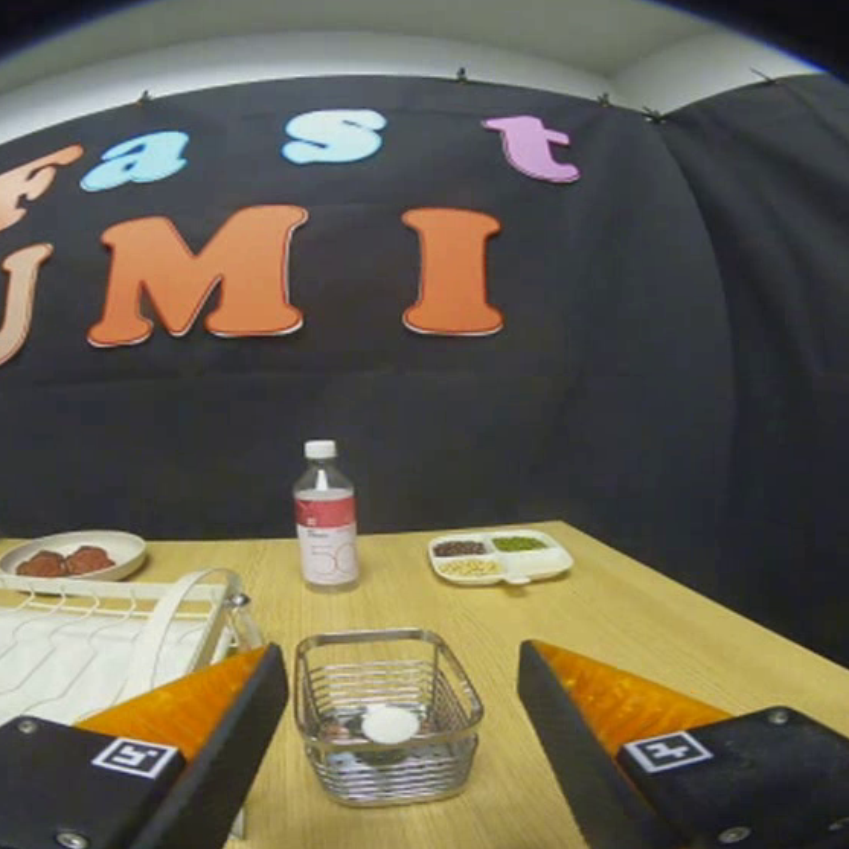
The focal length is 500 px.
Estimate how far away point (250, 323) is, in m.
0.699
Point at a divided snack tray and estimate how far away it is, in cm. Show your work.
Position in the image: (499, 566)
Endpoints: (430, 560), (569, 554)
Apparent span = sqrt((569 - 430)^2 + (560 - 554)^2) = 139 px
True span: about 16.3 cm
Depth = focal length * true span / apparent span = 500 * 16.3 / 139 = 58.6 cm
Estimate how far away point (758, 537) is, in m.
0.724
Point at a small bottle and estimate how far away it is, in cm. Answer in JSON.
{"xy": [322, 490], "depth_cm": 48.8}
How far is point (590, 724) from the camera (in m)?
0.094
